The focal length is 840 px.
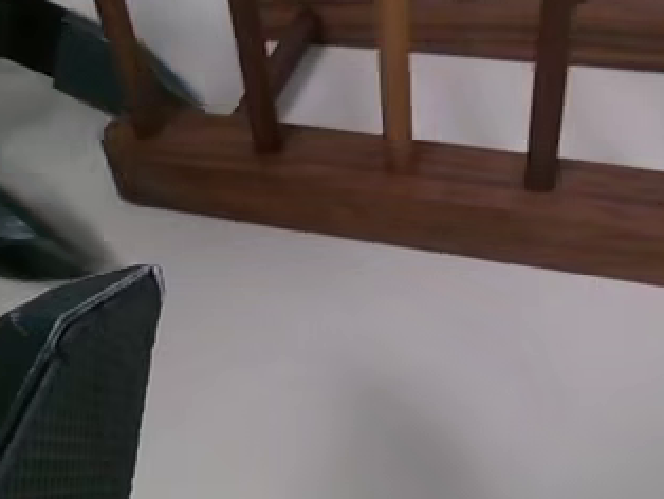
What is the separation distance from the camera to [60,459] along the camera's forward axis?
0.071 metres

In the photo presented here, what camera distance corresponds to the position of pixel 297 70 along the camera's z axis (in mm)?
290

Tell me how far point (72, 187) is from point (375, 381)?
117 millimetres

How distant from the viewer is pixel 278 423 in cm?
18.8

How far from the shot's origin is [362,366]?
0.197m

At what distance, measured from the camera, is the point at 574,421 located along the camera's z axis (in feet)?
0.585

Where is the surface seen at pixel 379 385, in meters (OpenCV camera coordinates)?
(0.011, 0.031, 0.192)

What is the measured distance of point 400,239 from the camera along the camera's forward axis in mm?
223

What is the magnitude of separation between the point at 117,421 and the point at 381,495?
98mm

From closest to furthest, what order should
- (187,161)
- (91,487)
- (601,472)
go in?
(91,487), (601,472), (187,161)

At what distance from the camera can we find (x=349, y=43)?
29.8cm

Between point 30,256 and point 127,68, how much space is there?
0.182 ft

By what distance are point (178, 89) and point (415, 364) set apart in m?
0.121

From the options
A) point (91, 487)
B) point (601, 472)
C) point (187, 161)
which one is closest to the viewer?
point (91, 487)

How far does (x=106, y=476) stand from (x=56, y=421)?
14 millimetres

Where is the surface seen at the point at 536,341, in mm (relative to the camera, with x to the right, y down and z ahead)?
(48, 22, 196)

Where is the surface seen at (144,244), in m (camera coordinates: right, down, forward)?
(-0.052, -0.001, 0.234)

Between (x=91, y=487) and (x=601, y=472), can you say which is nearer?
(x=91, y=487)

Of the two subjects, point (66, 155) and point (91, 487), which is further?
point (66, 155)

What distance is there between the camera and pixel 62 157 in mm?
263

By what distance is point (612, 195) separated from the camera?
0.203 m

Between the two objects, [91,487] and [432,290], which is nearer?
[91,487]

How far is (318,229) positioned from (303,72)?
8.0cm
